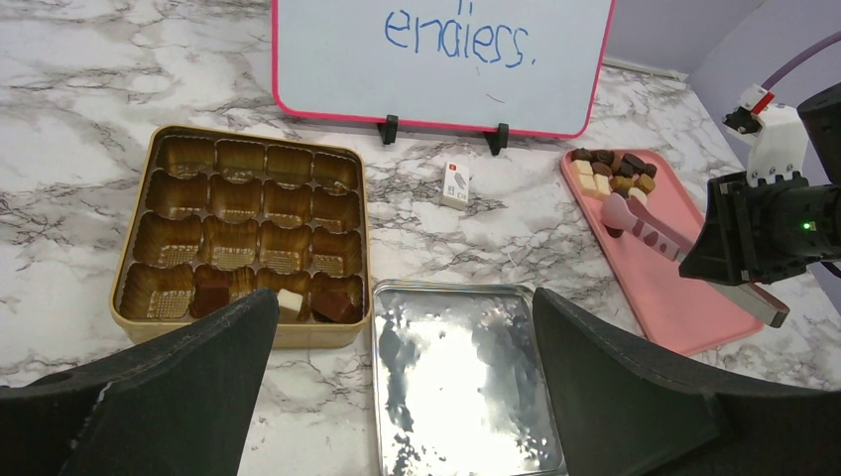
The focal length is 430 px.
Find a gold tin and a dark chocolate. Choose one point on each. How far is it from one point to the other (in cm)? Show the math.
Gold tin: pixel (249, 217), depth ≈ 39.0 cm
Dark chocolate: pixel (334, 309), depth ≈ 35.8 cm
Gap in the image plane ≈ 11.6 cm
Depth gap = 39.0 − 35.8 = 3.2 cm
Straight-line distance = √(gap in the image plane² + depth gap²) = √(11.6² + 3.2²) = 12.0 cm
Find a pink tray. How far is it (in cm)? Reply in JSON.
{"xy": [690, 319], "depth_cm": 54.1}
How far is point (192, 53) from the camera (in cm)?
48.4
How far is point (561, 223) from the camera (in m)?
0.551
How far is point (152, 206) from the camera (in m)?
0.344
